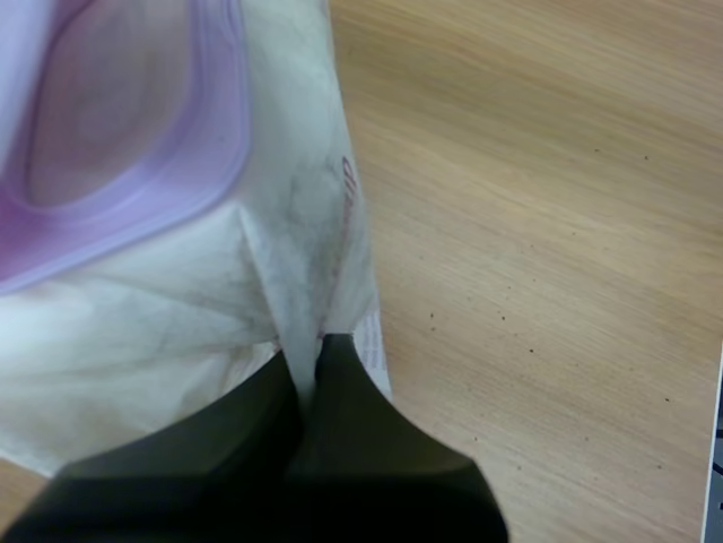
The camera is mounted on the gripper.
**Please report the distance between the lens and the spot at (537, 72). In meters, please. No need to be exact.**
0.23 m

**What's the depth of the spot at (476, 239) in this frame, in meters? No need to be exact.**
0.18 m

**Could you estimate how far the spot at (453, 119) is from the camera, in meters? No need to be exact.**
0.21 m

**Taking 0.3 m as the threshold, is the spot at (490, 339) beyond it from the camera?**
no

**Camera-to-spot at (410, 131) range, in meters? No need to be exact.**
0.21 m

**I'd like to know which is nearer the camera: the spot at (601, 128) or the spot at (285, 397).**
the spot at (285, 397)

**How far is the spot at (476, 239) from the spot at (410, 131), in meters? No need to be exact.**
0.06 m

